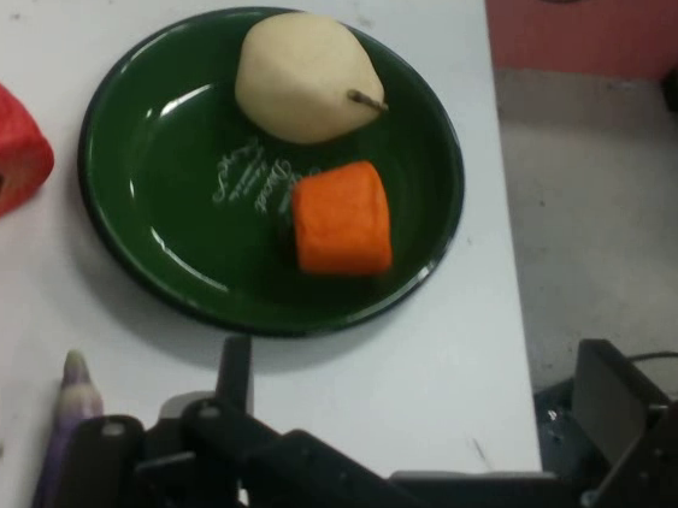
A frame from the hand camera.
Can I get the width of the pear at x=310, y=87?
Answer: ~0.079 metres
Wider than 0.03 metres? I mean the carrot chunk. (Y/N)
Answer: Y
Please report the distance between the lens and the pear at x=310, y=87.
Answer: ~0.412 metres
